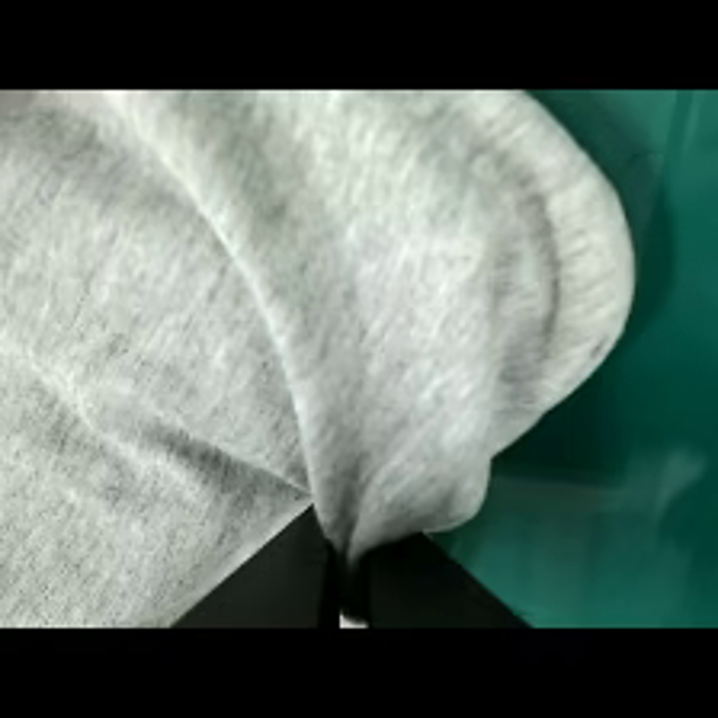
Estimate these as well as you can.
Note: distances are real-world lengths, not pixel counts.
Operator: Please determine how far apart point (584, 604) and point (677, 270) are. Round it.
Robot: In the real scene, point (584, 604) and point (677, 270) are separated by 8 centimetres, point to point.
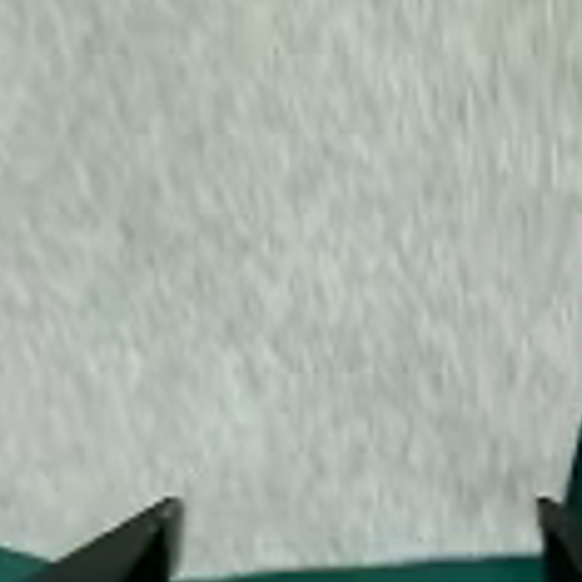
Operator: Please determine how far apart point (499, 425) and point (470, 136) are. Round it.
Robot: In the real scene, point (499, 425) and point (470, 136) are separated by 8 centimetres, point to point.
